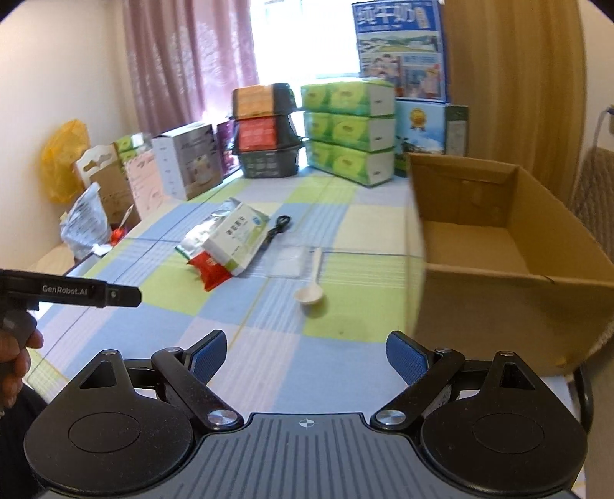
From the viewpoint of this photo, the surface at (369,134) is 57.5 centimetres away.
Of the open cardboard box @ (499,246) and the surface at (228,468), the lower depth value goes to the surface at (228,468).
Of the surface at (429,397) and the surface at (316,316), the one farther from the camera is the surface at (316,316).
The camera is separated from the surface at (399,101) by 58.7 centimetres.
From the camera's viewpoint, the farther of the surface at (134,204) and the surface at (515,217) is the surface at (134,204).
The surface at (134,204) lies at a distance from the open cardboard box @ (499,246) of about 141.3 centimetres.
